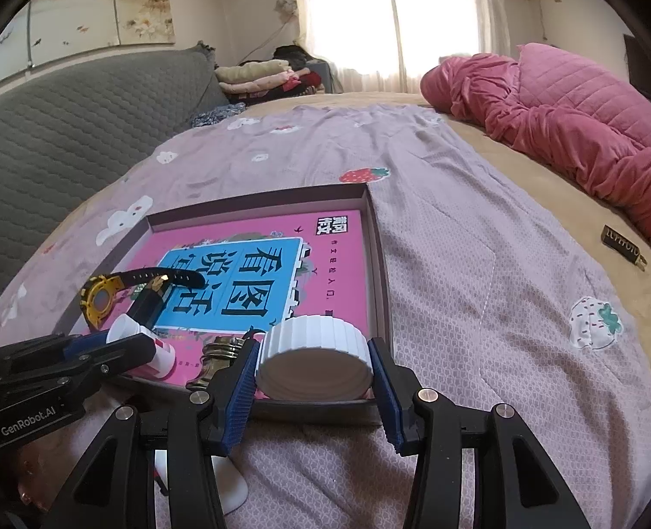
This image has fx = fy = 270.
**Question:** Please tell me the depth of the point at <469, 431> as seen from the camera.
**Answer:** 63 mm.

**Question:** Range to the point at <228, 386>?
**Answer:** 81 mm.

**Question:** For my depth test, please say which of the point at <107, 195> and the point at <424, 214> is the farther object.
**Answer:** The point at <107, 195>.

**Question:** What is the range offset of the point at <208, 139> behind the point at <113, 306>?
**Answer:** 496 mm.

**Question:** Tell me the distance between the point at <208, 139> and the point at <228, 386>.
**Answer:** 834 mm.

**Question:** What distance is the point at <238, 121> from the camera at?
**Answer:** 830 mm.

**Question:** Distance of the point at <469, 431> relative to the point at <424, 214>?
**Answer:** 246 mm.

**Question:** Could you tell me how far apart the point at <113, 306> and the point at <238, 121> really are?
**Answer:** 840 mm.

